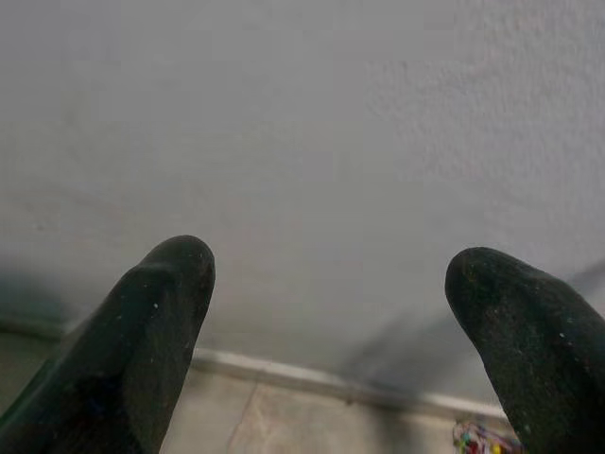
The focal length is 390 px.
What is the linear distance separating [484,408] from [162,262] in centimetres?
61.9

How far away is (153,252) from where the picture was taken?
9.1 centimetres

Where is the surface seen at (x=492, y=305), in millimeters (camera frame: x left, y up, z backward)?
(-41, -17, -83)

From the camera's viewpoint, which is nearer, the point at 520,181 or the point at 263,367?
the point at 520,181

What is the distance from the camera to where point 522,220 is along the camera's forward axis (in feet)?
0.829

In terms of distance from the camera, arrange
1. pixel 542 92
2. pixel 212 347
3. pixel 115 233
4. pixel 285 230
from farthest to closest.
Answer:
pixel 212 347 > pixel 115 233 > pixel 285 230 > pixel 542 92

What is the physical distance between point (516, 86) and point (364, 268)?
0.183 meters

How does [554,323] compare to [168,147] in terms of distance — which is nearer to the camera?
[554,323]

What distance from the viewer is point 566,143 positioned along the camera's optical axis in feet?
0.673

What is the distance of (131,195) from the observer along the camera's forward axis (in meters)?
0.313

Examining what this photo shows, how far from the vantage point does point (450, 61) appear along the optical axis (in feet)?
0.601

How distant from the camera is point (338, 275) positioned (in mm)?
345

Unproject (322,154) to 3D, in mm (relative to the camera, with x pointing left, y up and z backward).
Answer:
(-11, 44, -241)

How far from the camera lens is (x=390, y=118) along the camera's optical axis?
21.3 cm

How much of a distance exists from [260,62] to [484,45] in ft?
0.355

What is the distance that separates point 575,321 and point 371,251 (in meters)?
0.244

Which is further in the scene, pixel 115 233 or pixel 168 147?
pixel 115 233

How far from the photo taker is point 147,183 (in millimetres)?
297

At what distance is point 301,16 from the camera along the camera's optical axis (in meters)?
0.179

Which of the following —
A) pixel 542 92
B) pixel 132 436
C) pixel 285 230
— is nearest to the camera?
pixel 132 436

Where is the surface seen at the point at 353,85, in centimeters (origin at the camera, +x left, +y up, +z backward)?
(-2.5, 7.3, -20.1)

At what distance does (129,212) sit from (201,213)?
0.072m

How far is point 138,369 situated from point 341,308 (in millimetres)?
346
